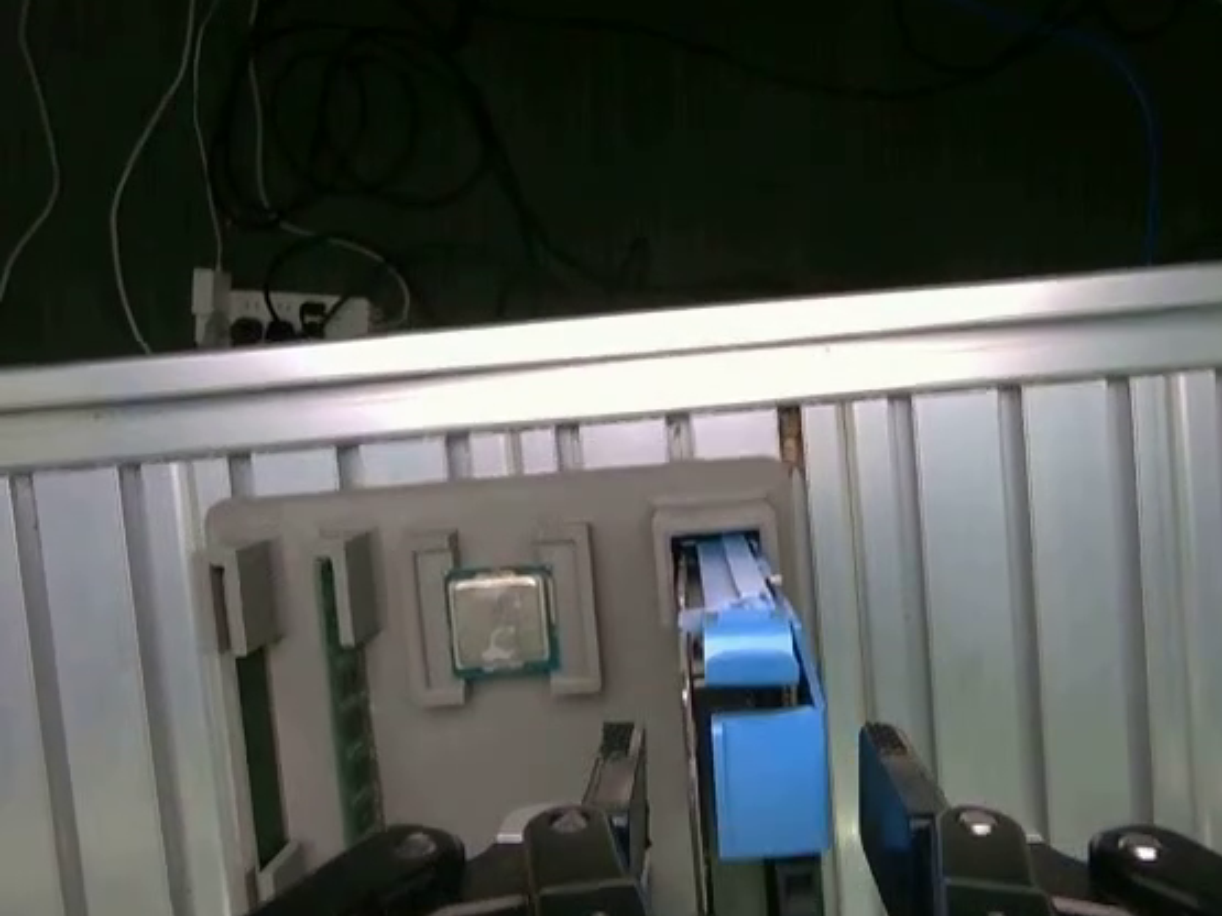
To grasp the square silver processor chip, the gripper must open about 0.035 meters.
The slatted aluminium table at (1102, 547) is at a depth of 0.317 meters.
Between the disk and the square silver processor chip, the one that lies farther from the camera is the square silver processor chip.
